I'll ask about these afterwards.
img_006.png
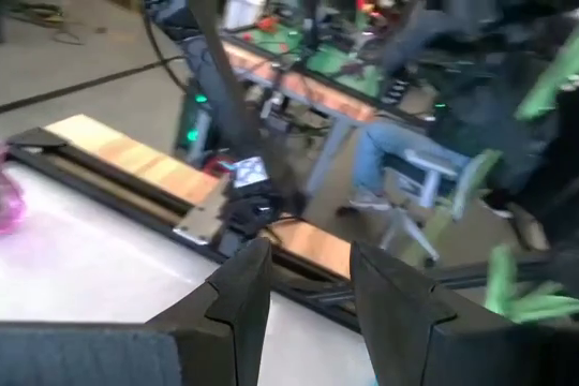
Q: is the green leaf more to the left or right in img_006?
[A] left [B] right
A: B
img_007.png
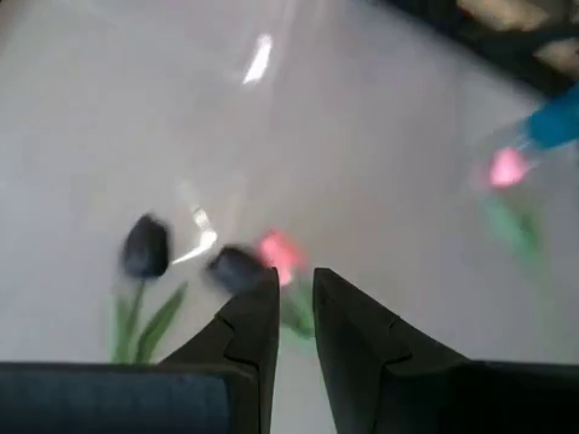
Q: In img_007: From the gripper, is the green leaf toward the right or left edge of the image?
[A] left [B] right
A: A
